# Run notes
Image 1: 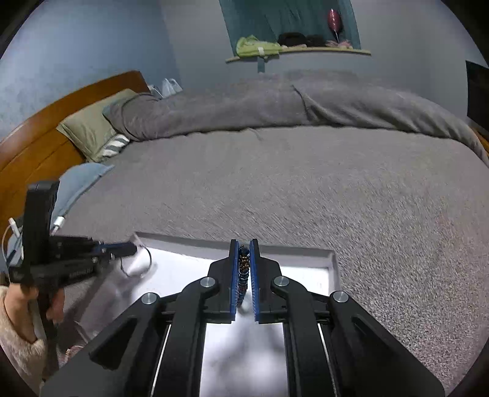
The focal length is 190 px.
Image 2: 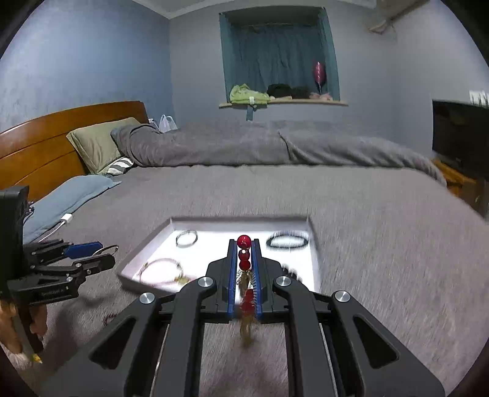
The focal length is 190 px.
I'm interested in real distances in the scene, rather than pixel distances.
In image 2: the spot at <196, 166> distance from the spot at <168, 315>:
86.1 centimetres.
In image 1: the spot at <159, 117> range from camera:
80.2 centimetres.
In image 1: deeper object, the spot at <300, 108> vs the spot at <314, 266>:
The spot at <300, 108>.
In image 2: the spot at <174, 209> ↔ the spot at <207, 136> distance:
73.6 centimetres.
